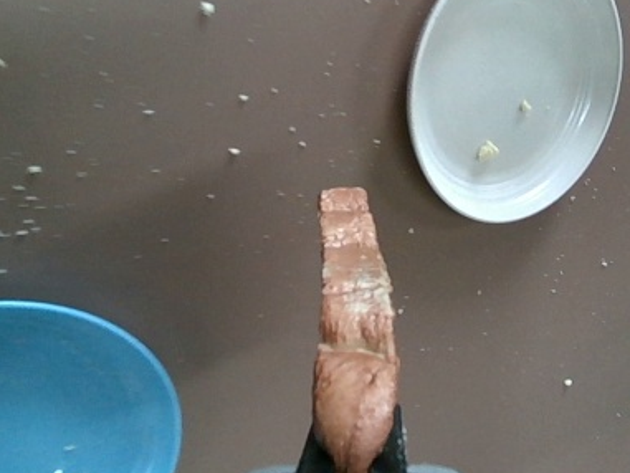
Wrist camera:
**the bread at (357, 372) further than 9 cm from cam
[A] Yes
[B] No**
[A] Yes

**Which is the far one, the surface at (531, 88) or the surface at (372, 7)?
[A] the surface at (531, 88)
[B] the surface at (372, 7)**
[A] the surface at (531, 88)

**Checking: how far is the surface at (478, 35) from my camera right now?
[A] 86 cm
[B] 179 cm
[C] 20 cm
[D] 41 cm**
[D] 41 cm

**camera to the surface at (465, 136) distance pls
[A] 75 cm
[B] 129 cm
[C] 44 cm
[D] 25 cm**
[C] 44 cm

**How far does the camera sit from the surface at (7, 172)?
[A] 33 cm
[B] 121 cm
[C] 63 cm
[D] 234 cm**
[A] 33 cm

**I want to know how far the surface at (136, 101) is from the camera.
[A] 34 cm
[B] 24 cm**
[A] 34 cm

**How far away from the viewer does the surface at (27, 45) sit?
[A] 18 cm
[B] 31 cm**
[B] 31 cm

